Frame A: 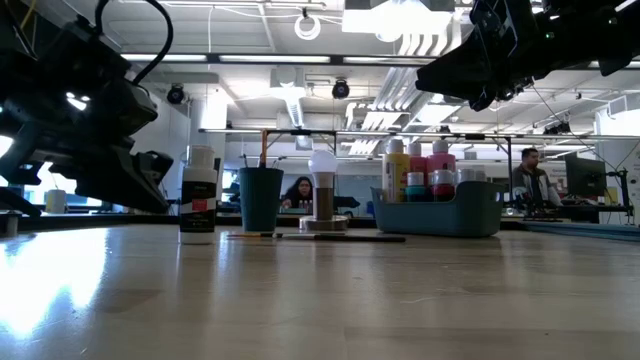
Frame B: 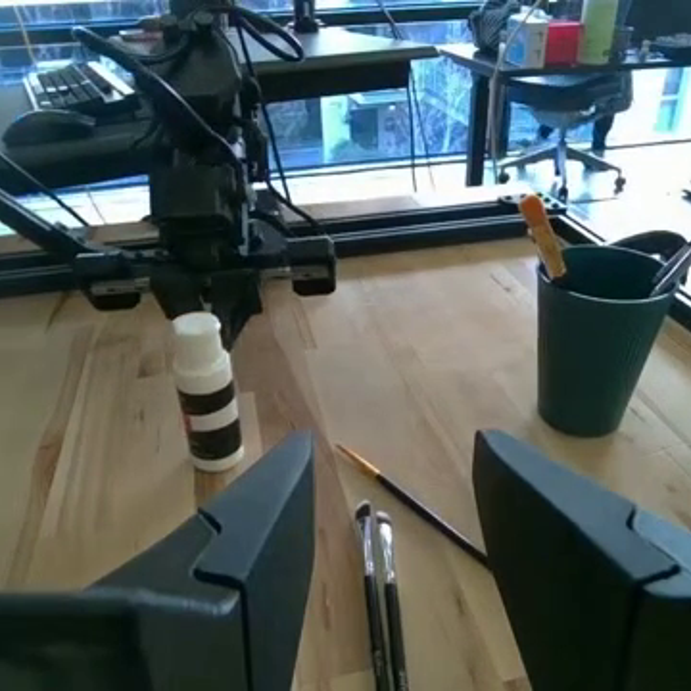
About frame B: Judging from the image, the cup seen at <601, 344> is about 12.1 cm long.
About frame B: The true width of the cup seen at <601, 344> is 6.6 cm.
